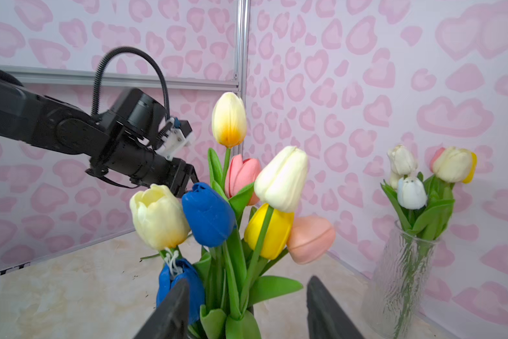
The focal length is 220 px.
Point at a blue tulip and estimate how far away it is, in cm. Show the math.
Location: (210, 217)
Edges: (184, 194), (228, 237)
Size in pixels = √((228 - 184)² + (237 - 194)²) = 62 px
Real size ≈ 4.1 cm
Distance from the camera = focal length × real size / size in pixels = 220 × 4.1 / 62 = 14.5 cm
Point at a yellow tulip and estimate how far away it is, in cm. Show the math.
Location: (228, 113)
Edges: (212, 121), (246, 119)
Size in pixels = √((246 - 212)² + (121 - 119)²) = 34 px
Real size ≈ 3.1 cm
Distance from the camera = focal length × real size / size in pixels = 220 × 3.1 / 34 = 20.1 cm
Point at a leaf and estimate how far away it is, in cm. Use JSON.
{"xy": [213, 320], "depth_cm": 16.2}
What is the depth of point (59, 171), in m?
0.558
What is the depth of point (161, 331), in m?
0.065
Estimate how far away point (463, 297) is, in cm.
41.0
